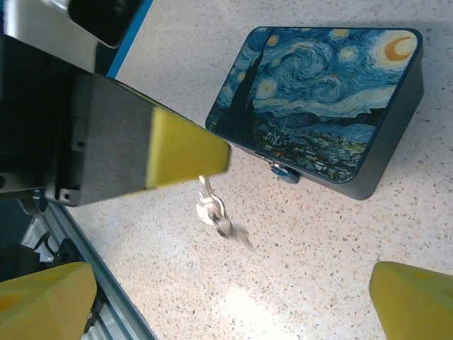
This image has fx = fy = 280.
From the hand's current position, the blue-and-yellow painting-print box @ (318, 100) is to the right.
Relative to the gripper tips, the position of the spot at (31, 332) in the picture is lower.
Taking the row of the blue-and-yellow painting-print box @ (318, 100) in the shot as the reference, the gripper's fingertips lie below it.
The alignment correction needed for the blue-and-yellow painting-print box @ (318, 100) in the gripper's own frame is 7.5 centimeters right and 2.4 centimeters up.
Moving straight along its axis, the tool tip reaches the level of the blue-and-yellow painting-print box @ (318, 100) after 16.8 centimeters.
